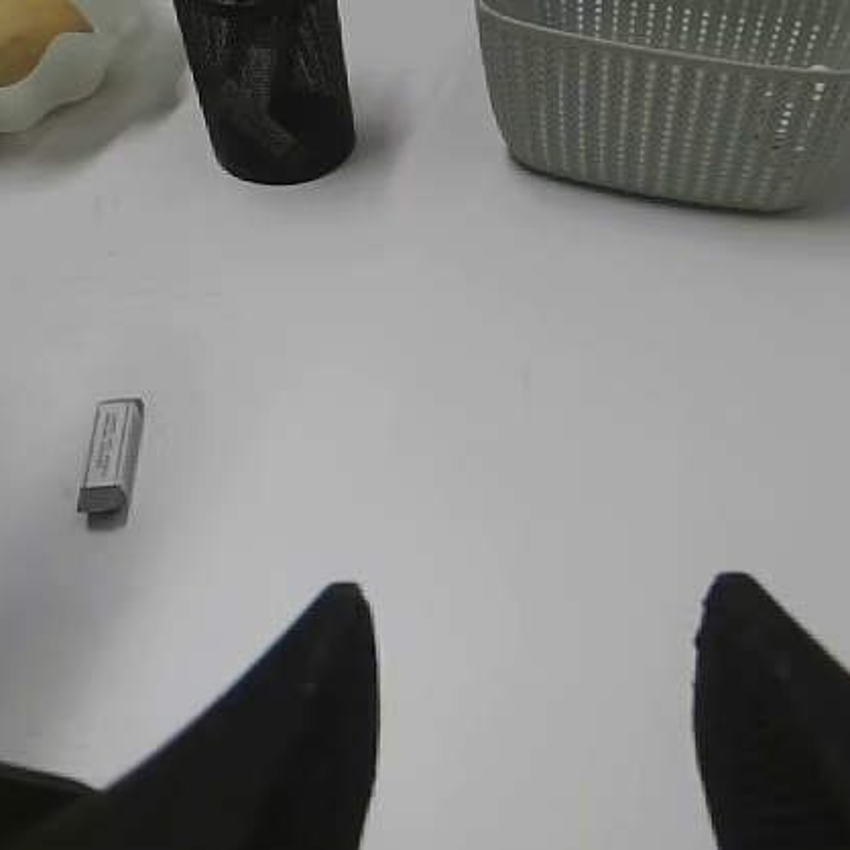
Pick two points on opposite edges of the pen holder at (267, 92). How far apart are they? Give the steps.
Actual span ~ 7.1 cm
Edge pixels: (200, 97), (345, 77)
Apparent span = sqrt((345 - 200)**2 + (97 - 77)**2) = 146 px
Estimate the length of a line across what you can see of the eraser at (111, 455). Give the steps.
Actual span ~ 5.5 cm
Edge pixels: (99, 526), (122, 398)
Apparent span = sqrt((122 - 99)**2 + (526 - 398)**2) = 130 px
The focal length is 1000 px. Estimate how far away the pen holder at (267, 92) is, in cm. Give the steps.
Depth = focal length * actual span / apparent span = 1000 * 7.1 / 146 = 48.6 cm
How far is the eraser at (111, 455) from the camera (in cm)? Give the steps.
Depth = focal length * actual span / apparent span = 1000 * 5.5 / 130 = 42.3 cm
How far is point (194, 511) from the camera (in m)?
0.394
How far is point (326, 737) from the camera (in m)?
0.095
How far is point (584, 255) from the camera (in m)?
0.494
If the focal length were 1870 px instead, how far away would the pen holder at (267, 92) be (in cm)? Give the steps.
Depth = focal length * actual span / apparent span = 1870 * 7.1 / 146 = 90.9 cm
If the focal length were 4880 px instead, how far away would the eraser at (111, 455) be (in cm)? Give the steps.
Depth = focal length * actual span / apparent span = 4880 * 5.5 / 130 = 206.5 cm
